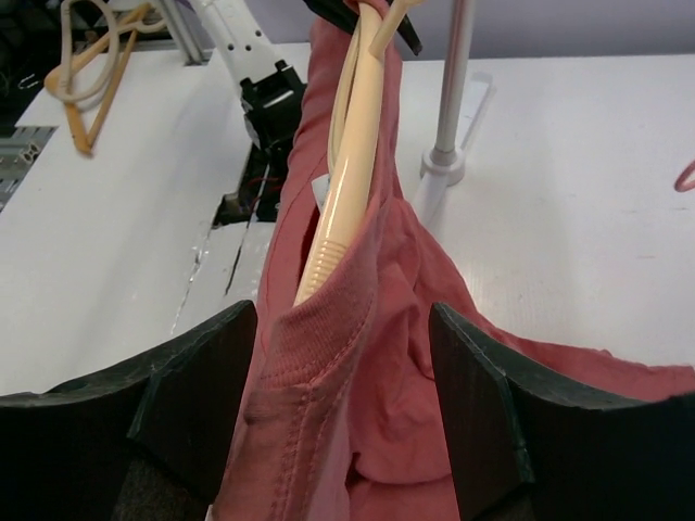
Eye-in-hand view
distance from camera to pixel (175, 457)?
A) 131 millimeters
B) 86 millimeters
B)
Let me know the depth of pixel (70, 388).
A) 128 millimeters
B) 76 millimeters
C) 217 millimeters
B)
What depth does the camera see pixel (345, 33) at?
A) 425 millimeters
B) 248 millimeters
B)
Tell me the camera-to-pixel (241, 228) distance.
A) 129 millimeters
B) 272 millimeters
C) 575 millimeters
C)
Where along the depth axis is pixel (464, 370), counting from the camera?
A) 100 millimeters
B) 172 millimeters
A)
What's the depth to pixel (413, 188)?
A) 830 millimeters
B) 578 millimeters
B)
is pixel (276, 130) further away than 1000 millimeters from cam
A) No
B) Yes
A)
